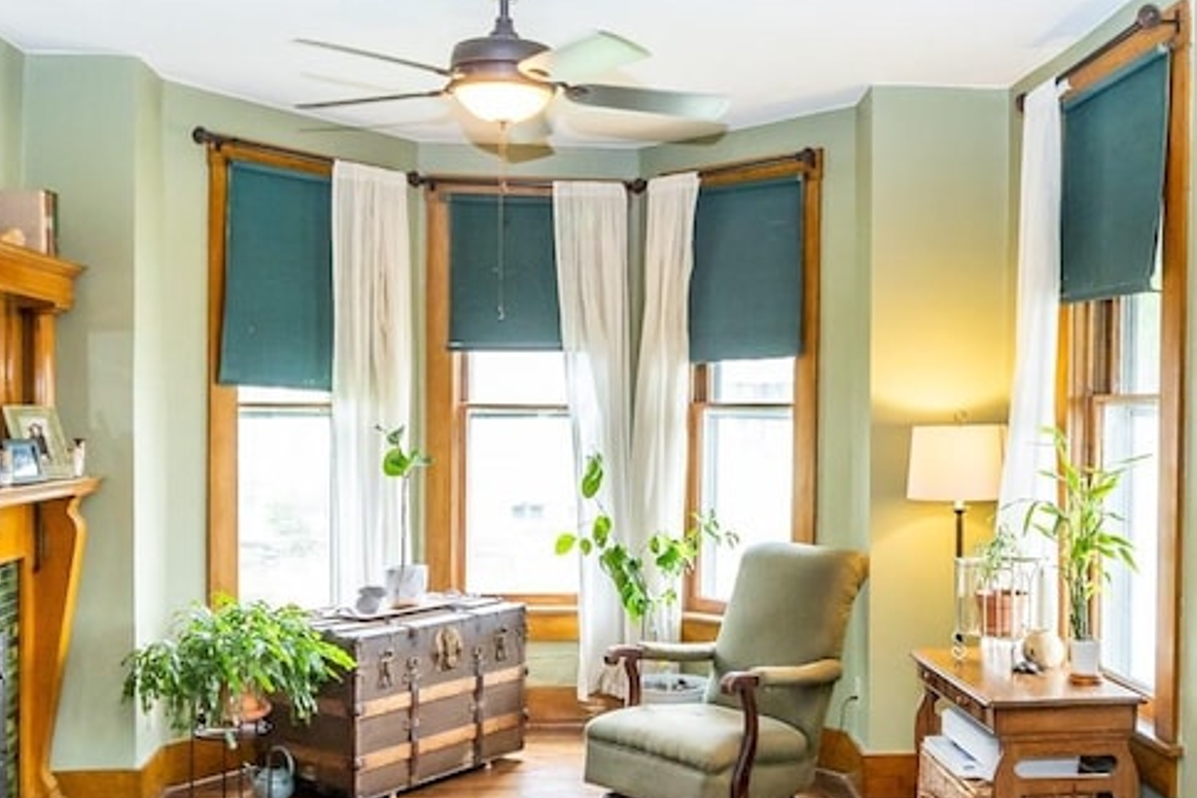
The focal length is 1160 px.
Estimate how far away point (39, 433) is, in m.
4.012
